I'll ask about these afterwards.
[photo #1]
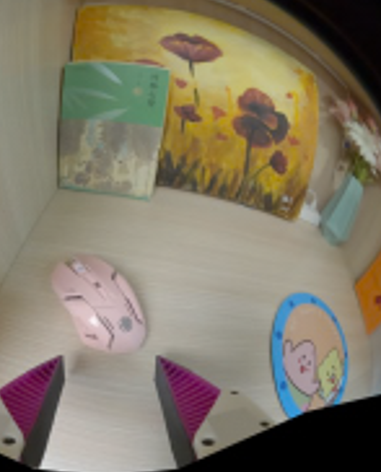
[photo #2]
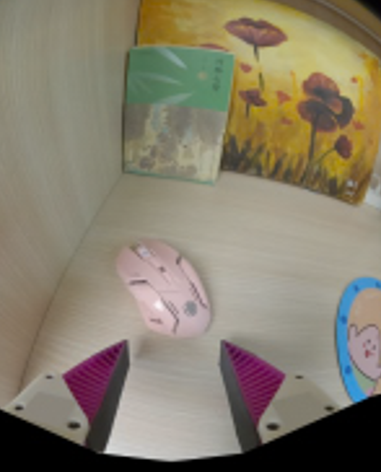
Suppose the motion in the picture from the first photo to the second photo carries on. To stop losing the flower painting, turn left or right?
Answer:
right
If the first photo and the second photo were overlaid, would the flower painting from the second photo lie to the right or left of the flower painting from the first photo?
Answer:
right
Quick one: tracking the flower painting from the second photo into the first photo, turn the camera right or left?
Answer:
left
